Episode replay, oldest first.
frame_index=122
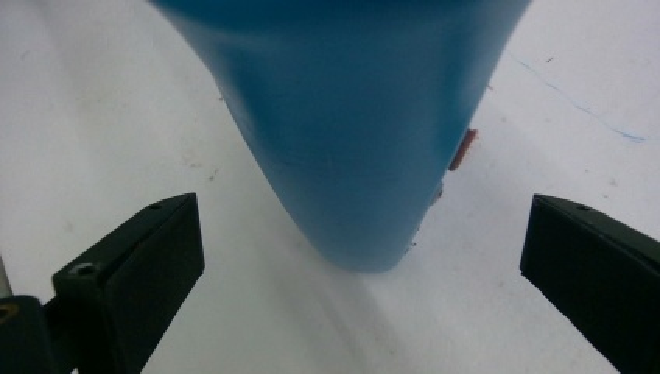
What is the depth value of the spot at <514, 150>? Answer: 17.5 cm
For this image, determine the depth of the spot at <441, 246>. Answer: 16.3 cm
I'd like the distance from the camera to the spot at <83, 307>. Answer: 5.7 cm
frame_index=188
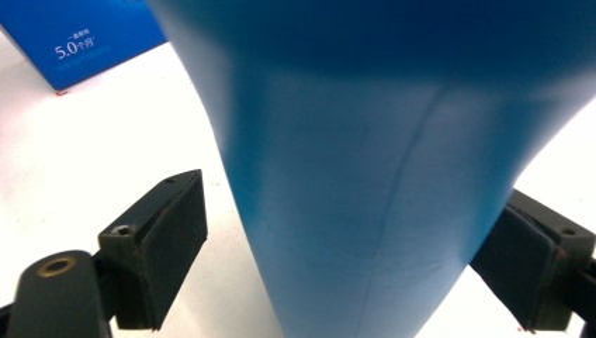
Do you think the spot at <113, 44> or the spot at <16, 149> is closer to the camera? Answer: the spot at <16, 149>
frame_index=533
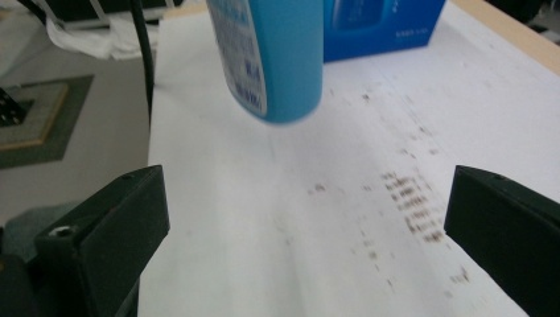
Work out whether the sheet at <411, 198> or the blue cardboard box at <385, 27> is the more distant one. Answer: the blue cardboard box
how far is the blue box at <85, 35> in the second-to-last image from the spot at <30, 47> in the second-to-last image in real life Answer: 4.1 cm
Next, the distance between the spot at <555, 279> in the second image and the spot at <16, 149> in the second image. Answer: 32.5 cm
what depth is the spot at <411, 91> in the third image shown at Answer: 34.9 cm
